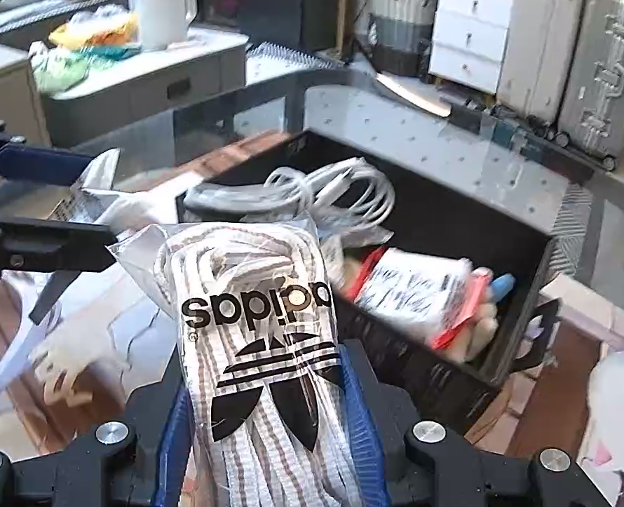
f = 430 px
Give me the depth of the pouch located at (102,195).
A: 16 centimetres
B: 4 centimetres
C: 8 centimetres
-> A
does the point at (64,8) sit further than 55 centimetres away from the lens
A: No
B: Yes
-> B
How far is the point at (51,337) from where the picture was taken?
A: 13 centimetres
B: 22 centimetres
C: 8 centimetres
-> B
